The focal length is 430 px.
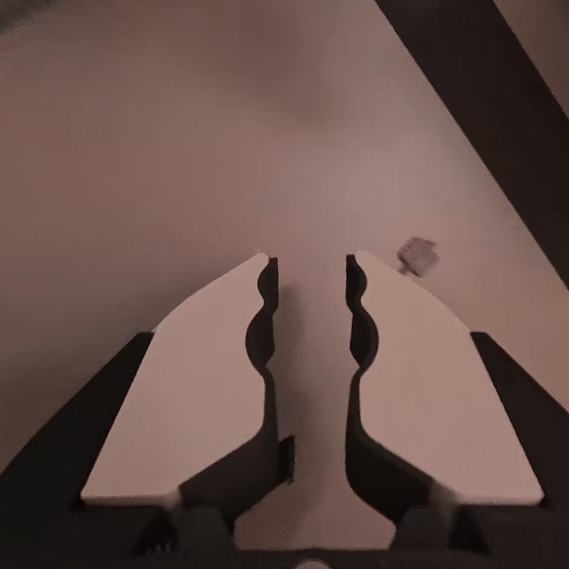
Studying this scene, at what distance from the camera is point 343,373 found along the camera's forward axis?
19.0 cm

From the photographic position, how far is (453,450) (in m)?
0.067

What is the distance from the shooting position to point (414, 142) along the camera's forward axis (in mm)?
191

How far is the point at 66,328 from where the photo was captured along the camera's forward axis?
18.0 cm

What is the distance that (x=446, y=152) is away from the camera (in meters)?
0.192

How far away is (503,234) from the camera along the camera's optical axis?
0.195 meters

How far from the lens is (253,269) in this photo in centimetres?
11.8

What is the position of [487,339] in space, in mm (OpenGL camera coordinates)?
(44, -12, -90)

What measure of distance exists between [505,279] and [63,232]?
0.639ft

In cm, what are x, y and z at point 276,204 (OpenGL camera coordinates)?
(-0.2, 3.5, -18.6)

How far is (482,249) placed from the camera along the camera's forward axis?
19.4cm

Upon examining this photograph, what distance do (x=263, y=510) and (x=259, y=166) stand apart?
14.9 centimetres

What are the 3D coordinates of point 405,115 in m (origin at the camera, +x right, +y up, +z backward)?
(0.056, 0.076, -0.190)

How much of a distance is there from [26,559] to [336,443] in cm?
14.9

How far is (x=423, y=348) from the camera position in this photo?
0.088 metres
